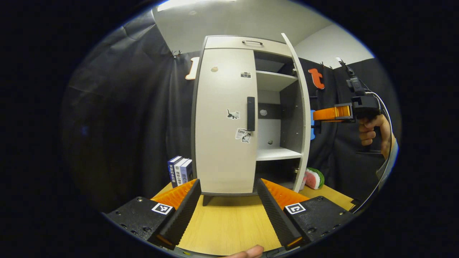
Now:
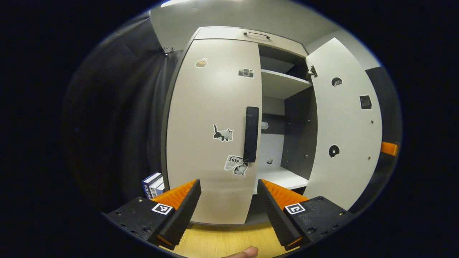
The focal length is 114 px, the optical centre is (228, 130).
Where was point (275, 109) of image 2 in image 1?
[273, 99]
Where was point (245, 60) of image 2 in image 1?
[245, 64]
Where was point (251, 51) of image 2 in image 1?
[248, 57]
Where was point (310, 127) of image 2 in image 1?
[298, 111]
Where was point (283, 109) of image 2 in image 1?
[278, 99]
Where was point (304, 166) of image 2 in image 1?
[296, 141]
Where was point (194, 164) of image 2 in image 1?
[215, 136]
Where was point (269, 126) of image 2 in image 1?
[268, 113]
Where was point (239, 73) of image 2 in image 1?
[241, 75]
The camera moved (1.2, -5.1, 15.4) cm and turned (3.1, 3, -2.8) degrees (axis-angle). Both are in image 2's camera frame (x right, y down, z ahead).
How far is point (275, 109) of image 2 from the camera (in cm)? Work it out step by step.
In image 1: (273, 99)
Lens distortion: too large to triangulate
Depth ~ 56.6 cm
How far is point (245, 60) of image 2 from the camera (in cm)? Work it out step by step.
In image 1: (245, 64)
Lens distortion: too large to triangulate
Depth ~ 28.3 cm
